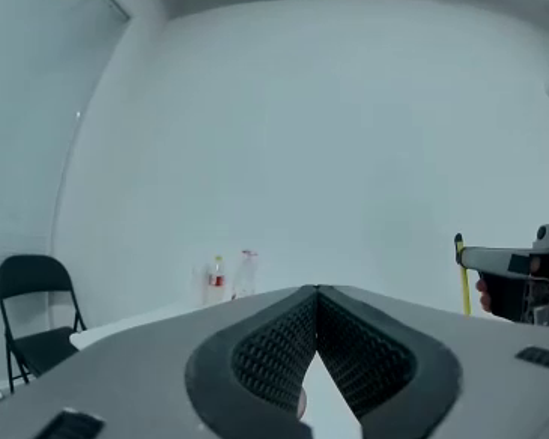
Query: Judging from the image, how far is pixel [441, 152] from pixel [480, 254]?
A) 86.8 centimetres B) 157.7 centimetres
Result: A
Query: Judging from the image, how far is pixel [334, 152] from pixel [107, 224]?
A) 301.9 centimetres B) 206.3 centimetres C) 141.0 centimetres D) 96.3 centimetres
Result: C
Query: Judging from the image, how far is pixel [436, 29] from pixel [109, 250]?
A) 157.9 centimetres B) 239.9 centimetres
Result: B
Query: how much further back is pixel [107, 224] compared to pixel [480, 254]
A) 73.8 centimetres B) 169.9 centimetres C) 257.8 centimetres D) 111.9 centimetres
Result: D
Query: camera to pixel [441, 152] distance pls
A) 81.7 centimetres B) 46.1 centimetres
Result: A
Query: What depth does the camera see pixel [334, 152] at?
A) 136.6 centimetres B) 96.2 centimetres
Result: B
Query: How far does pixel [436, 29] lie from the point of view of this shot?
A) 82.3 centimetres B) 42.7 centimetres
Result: A
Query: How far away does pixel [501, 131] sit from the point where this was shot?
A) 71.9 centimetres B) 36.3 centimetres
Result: A
